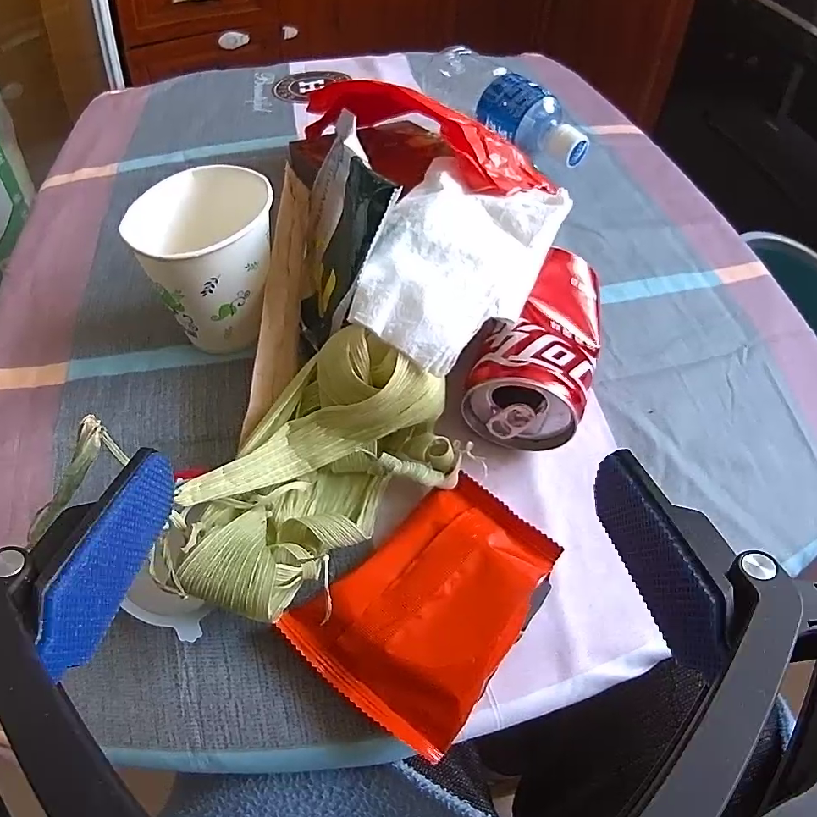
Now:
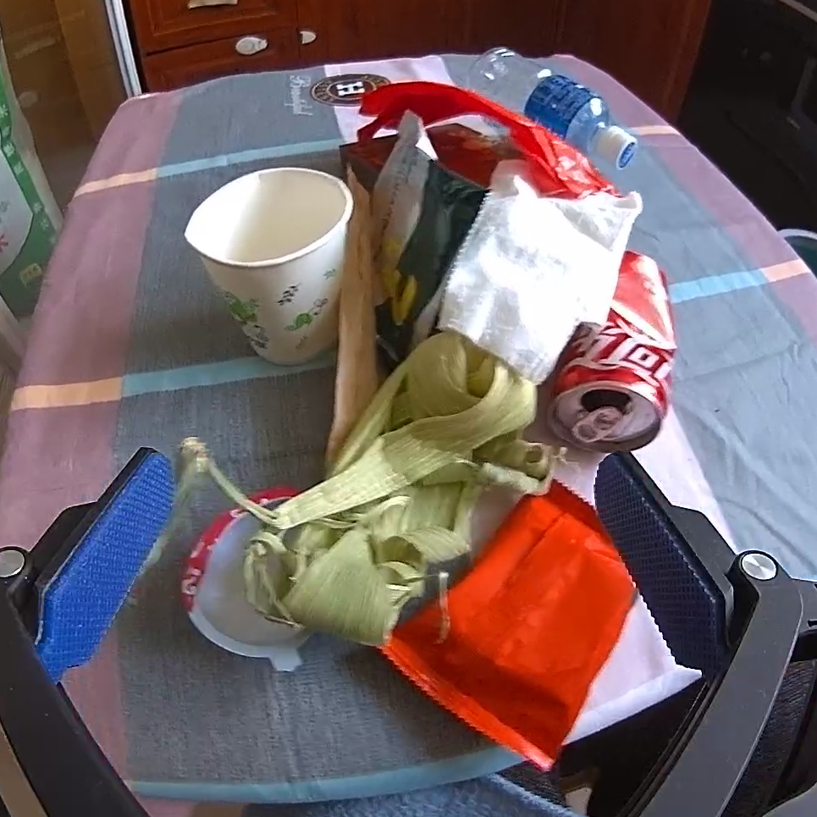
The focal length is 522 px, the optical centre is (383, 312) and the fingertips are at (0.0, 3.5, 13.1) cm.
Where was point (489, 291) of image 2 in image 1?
[396, 285]
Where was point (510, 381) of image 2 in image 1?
[411, 374]
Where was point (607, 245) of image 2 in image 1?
[526, 242]
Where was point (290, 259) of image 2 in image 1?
[209, 252]
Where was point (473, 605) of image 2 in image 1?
[367, 593]
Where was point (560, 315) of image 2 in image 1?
[467, 310]
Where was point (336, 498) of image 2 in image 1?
[238, 479]
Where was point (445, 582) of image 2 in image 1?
[329, 565]
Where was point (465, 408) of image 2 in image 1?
[364, 398]
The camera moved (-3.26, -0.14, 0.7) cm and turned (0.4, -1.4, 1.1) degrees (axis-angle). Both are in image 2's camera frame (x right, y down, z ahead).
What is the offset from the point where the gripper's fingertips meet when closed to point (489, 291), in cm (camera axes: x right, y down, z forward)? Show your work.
In image 1: (396, 285)
Lens distortion: small
Corrected for the turn = (396, 285) rotated by (-0.4, 1.4, -1.1) degrees = (408, 288)
Parallax in x = 408 − 489 = -81 px
Pixels from centre = 408 − 383 = 25 px
Depth = (focal length × move right − pixels from centre × move ahead) / parallax = (522 × (-3.26) − 25 × 0.7) / (-81) = (-1701.72 − 17.5) / (-81) = -1719.22 / (-81) = 21.2 cm
Right of the camera = (x − centre x) × depth / focal length = (489 − 383) × 21.2 / 522 = 4.3 cm
Down from the camera = (y − centre y) × depth / focal length = (291 − 312) × 21.2 / 522 = -0.9 cm
Offset = (right, down, depth) − fingertips = (4.3, -0.9, 21.2) − (0.0, 3.5, 13.1) = (4.3, -4.4, 8.1) cm
Between the fingers? no
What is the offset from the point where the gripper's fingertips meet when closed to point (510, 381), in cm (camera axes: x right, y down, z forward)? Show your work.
In image 1: (411, 374)
Lens distortion: small
Corrected for the turn = (411, 374) rotated by (-0.4, 1.4, -1.1) degrees = (425, 377)
Parallax in x = 425 − 510 = -85 px
Pixels from centre = 425 − 383 = 42 px
Depth = (focal length × move right − pixels from centre × move ahead) / parallax = (522 × (-3.26) − 42 × 0.7) / (-85) = (-1701.72 − 29.4) / (-85) = -1731.12 / (-85) = 20.4 cm
Right of the camera ≈ 5.1 cm
Down from the camera ≈ 2.8 cm
Offset = (right, down, depth) − fingertips = (5.1, 2.8, 20.4) − (0.0, 3.5, 13.1) = (5.1, -0.7, 7.3) cm
Between the fingers? no
